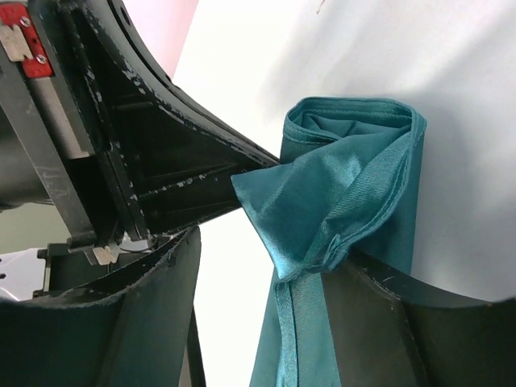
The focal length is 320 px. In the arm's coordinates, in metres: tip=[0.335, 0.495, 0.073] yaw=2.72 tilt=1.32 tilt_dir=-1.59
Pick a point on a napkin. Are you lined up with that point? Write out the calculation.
Napkin: at (355, 172)
Spot straight below the gripper: (348, 232)
Gap right in the picture ≈ 0.043 m
Gap up in the picture ≈ 0.019 m
Picture right, in the arm's axes = (cos(yaw), sin(yaw)) = (cos(2.72), sin(2.72)) = (-0.912, 0.409)
Picture up, in the arm's axes = (-sin(yaw), cos(yaw)) = (-0.409, -0.912)
Move = gap right * picture right + gap up * picture up = 0.043 * (-0.912, 0.409) + 0.019 * (-0.409, -0.912) = (-0.047, 0.000) m
New position = tip + move = (0.335, 0.495) + (-0.047, 0.000) = (0.288, 0.495) m
Distance to move = sqrt((-0.047)^2 + 0.000^2) = 0.047 m
Lined up (within 0.02 m)? 0.047 >= 0.02, so no
